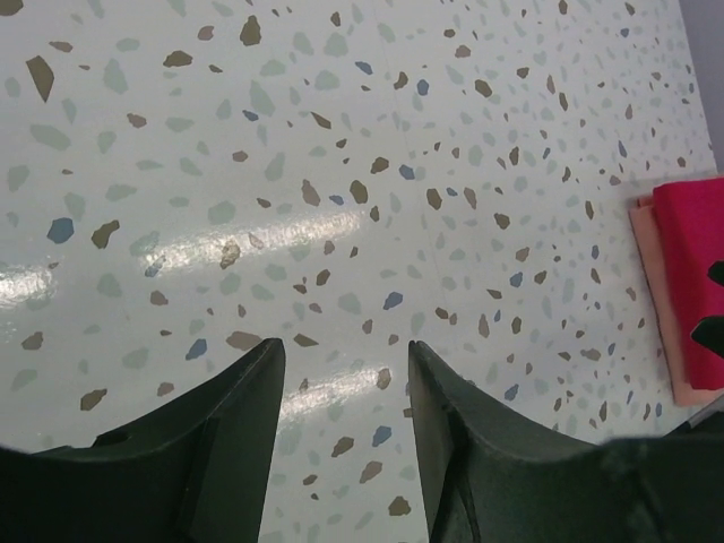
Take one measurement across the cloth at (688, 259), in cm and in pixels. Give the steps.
True size ≈ 21.2 cm
Edges: (688, 181), (688, 376)
Size in pixels = 376 − 181 = 195 px
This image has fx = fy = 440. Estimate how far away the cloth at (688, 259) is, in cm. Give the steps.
Depth = focal length × true size / size in pixels = 440 × 21.2 / 195 = 47.8 cm
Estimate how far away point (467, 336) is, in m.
0.38
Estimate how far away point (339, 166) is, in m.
0.34
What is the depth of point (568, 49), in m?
0.48
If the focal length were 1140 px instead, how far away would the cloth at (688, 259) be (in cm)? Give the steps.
Depth = focal length × true size / size in pixels = 1140 × 21.2 / 195 = 123.9 cm
